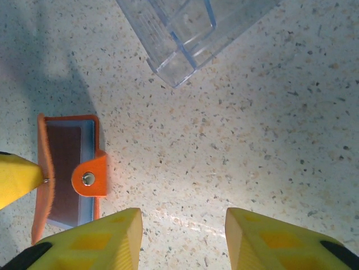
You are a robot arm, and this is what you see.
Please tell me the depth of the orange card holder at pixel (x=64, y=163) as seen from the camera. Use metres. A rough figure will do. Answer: Approx. 0.19 m.
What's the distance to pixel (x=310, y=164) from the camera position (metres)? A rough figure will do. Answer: Approx. 0.12 m.
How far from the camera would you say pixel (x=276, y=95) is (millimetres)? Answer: Approx. 125 mm.
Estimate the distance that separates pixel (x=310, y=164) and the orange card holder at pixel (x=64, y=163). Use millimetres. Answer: Approx. 190 mm.
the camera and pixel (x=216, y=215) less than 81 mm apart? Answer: No.
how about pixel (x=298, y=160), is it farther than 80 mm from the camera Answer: Yes.
